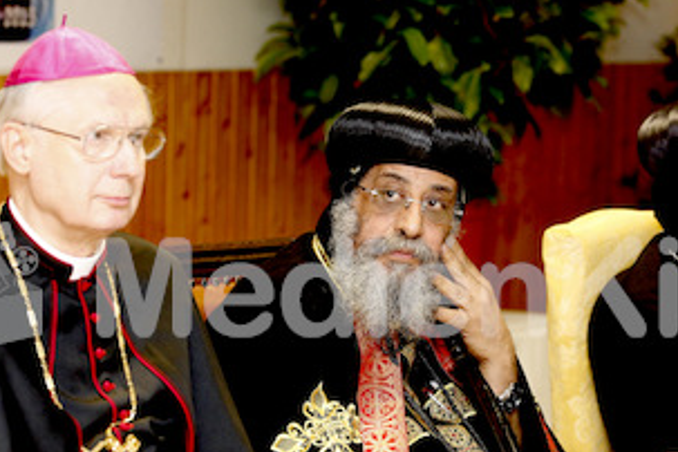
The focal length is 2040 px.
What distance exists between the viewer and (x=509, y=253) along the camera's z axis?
783 centimetres

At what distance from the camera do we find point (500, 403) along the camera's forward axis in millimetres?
3994

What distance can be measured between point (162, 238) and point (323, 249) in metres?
2.43

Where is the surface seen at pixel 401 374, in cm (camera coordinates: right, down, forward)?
(12, 29, 391)

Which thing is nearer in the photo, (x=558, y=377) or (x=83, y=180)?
(x=83, y=180)

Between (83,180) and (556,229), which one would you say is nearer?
(83,180)

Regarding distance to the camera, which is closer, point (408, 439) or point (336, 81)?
point (408, 439)

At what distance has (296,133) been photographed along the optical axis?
6.85 m

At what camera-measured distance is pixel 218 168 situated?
21.3 ft

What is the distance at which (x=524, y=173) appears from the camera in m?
7.88

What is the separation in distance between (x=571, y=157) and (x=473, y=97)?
2144mm

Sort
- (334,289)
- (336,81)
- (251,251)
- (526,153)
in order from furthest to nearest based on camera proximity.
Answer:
(526,153)
(336,81)
(251,251)
(334,289)

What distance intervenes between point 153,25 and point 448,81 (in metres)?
0.90

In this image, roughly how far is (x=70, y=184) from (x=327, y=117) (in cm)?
305

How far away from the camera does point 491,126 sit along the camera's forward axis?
6321 mm

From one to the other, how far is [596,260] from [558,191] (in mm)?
3719

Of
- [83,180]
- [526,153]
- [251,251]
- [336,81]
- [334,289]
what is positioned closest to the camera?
[83,180]

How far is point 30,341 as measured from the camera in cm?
324

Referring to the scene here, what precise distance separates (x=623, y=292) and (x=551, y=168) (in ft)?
12.2

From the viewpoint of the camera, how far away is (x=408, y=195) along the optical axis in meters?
3.94

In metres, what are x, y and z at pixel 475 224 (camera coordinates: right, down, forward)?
(0.49, 0.00, 7.35)

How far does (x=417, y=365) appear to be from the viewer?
3.95 m

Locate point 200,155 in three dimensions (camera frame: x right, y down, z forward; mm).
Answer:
(-434, -220, 6428)
